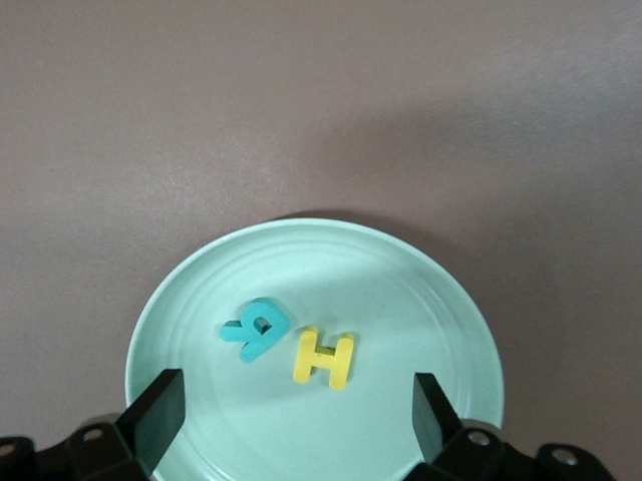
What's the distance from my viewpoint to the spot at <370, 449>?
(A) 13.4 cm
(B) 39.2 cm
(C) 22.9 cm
C
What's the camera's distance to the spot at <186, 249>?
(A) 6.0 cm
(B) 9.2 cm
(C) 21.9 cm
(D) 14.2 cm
C
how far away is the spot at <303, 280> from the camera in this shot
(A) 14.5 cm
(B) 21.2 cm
B
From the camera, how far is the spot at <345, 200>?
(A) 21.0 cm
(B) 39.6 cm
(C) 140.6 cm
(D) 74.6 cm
A
